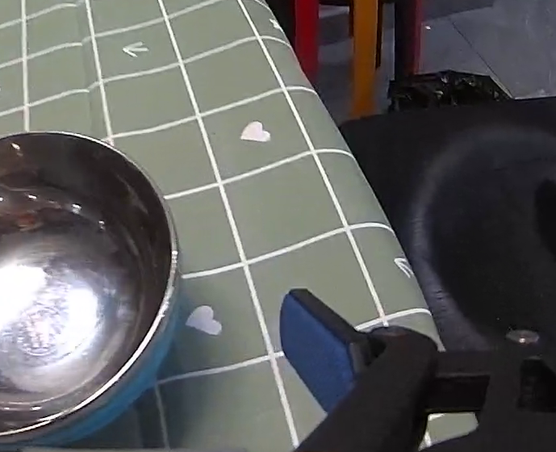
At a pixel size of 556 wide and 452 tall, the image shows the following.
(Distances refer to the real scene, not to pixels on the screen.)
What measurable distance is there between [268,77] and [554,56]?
1329 mm

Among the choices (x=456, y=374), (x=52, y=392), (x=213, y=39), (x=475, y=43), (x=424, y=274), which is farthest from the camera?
(x=475, y=43)

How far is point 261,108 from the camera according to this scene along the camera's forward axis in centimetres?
31.9

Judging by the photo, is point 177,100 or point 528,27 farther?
point 528,27

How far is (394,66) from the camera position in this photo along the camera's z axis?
1.174 m

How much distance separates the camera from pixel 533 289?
0.607 meters

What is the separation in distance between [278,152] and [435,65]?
3.903 feet

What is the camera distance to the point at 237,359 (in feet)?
0.803

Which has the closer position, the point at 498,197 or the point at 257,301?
the point at 257,301

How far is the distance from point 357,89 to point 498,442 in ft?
3.364

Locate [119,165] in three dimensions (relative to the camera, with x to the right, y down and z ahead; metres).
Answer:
(-0.058, -0.022, 0.218)

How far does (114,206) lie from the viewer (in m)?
0.228

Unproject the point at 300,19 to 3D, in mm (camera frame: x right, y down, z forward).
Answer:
(44, -328, 938)

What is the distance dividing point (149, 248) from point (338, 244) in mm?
92

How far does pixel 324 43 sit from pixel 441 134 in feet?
2.343

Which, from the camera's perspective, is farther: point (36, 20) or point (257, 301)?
point (36, 20)

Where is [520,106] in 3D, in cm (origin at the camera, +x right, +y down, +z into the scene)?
(32.7, -14.4, 74.5)

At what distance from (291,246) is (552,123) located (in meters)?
0.595

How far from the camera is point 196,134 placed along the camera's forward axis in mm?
312

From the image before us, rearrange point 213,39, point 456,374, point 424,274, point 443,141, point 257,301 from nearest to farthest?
point 456,374 < point 257,301 < point 213,39 < point 424,274 < point 443,141

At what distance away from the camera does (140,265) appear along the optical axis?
0.732ft

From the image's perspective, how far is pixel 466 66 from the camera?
1374 millimetres

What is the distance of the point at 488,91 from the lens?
97.4cm
